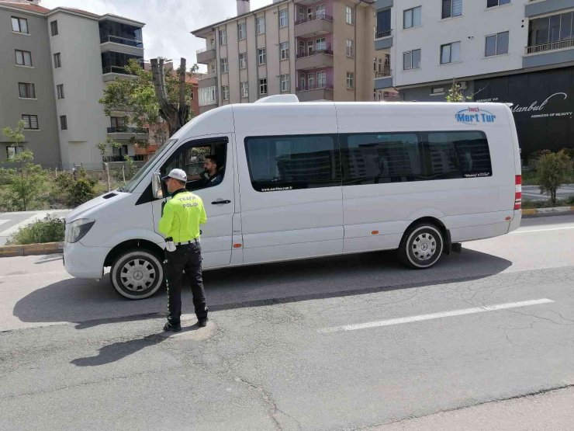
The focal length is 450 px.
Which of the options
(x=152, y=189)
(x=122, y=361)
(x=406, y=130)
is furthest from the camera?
(x=406, y=130)

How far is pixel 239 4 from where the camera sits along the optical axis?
1887 inches

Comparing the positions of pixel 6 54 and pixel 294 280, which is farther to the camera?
pixel 6 54

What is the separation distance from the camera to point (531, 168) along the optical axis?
27828 mm

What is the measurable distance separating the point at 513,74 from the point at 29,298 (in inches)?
1248

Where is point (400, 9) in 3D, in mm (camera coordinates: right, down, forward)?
(8718, -15769, 34562)

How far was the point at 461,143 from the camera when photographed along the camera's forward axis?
23.7 ft

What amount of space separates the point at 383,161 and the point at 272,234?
80.7 inches

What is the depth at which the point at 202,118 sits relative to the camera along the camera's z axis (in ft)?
20.0

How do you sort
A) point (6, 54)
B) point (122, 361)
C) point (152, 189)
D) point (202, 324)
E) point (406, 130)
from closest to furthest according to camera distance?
point (122, 361) < point (202, 324) < point (152, 189) < point (406, 130) < point (6, 54)

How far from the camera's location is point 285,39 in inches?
1660

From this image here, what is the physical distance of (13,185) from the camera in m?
15.1

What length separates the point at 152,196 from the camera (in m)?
5.87

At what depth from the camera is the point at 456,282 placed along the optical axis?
6.40 metres

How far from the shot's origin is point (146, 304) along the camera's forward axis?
19.0 feet

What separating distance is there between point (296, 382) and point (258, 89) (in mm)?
43981

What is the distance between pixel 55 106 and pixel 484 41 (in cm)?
4012

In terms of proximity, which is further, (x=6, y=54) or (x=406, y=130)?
(x=6, y=54)

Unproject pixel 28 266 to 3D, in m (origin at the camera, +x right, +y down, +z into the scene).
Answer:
(-4.81, 0.95, 8.38)

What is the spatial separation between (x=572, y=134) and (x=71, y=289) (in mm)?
30490

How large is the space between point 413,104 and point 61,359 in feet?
19.0

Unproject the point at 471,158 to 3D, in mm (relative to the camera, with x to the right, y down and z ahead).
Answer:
(2980, -912, 7258)

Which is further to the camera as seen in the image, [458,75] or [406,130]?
[458,75]
